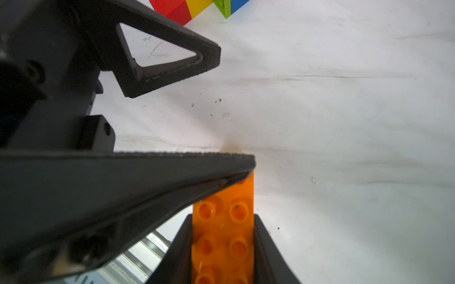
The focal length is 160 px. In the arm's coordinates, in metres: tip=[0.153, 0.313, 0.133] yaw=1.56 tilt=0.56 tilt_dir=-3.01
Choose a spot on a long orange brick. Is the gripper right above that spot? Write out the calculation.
Long orange brick: pixel (223, 236)
Going straight down, the gripper lands at: (223, 226)
Gap right in the image ≈ 0.002 m
Gap up in the image ≈ 0.004 m
Image right, in the arm's axes = (cos(yaw), sin(yaw)) = (cos(1.56), sin(1.56)) = (0.011, 1.000)
Image up, in the arm's axes = (-sin(yaw), cos(yaw)) = (-1.000, 0.011)
Move = gap right × image right + gap up × image up = 0.002 × (0.011, 1.000) + 0.004 × (-1.000, 0.011) = (-0.004, 0.002) m
New position = tip + move = (0.153, 0.313) + (-0.004, 0.002) = (0.149, 0.315) m
Distance to move = √((-0.004)² + 0.002²) = 0.004 m
Lined up (within 0.02 m)? 0.004 < 0.02, so yes
